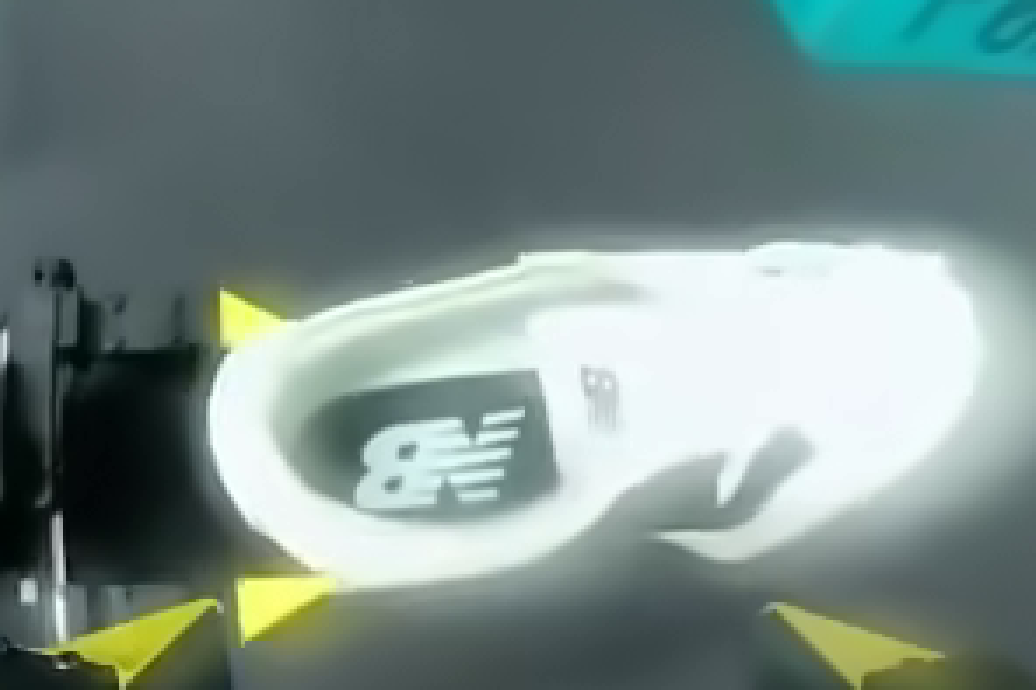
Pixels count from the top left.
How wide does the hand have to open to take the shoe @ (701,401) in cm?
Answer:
7.8
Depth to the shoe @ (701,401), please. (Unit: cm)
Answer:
20.1
